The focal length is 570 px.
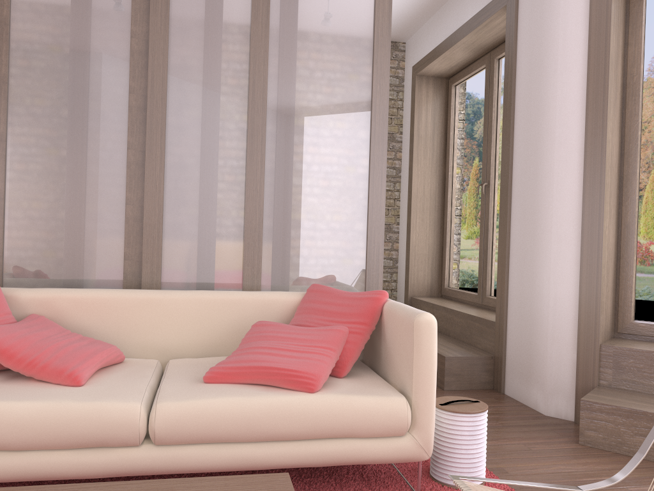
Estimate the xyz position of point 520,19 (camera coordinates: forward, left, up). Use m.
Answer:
(3.92, -1.34, 1.56)

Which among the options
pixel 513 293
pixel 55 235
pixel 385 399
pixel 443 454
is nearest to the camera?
pixel 385 399

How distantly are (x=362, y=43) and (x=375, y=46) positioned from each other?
8 centimetres

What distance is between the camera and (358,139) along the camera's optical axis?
10.6ft

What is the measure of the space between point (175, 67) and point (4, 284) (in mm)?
1455

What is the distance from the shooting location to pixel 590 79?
10.9ft

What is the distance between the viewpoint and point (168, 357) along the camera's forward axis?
2.79 meters

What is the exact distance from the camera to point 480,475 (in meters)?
2.40

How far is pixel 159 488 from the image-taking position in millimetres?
1429

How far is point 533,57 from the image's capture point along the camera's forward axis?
3.74m

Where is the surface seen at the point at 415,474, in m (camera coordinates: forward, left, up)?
(2.50, -0.39, -1.01)

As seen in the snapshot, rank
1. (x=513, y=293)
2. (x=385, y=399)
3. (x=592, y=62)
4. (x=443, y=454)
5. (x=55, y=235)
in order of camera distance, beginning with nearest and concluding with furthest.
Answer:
(x=385, y=399) → (x=443, y=454) → (x=55, y=235) → (x=592, y=62) → (x=513, y=293)

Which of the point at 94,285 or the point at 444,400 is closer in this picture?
the point at 444,400

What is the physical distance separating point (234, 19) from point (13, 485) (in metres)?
2.48

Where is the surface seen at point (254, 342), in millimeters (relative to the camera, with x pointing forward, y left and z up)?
(2491, 319, -426)

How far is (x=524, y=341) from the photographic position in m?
3.74

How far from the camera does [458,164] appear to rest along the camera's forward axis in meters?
5.61

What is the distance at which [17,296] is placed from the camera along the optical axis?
8.69 ft

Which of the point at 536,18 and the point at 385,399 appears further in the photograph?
the point at 536,18

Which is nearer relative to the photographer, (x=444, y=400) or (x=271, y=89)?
(x=444, y=400)

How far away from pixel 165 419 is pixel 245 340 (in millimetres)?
607

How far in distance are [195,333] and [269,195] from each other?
0.85 m

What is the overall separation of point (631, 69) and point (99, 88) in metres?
3.17
